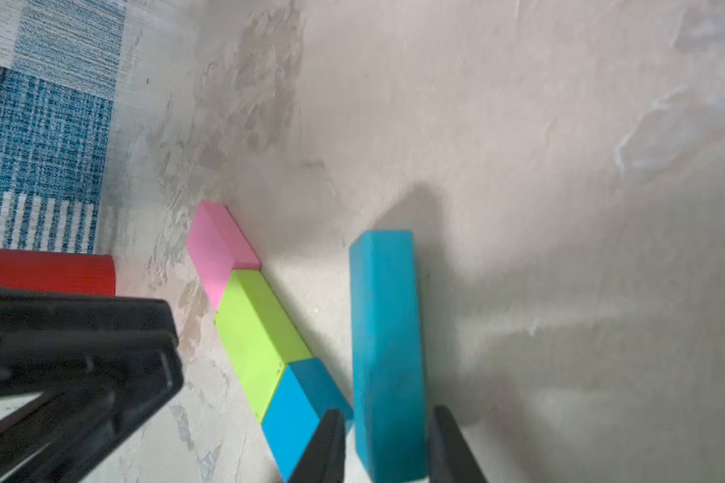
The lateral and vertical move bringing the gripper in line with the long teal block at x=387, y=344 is 0.0 cm to the left and 0.9 cm up.
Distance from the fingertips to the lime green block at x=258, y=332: 8.5 cm.
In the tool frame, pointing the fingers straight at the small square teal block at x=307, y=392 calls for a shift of 2.9 cm to the left and 2.5 cm down.
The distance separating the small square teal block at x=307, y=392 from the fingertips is 5.1 cm.
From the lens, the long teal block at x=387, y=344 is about 11.0 cm away.
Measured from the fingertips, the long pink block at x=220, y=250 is 13.6 cm away.
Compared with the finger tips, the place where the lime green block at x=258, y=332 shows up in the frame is higher.
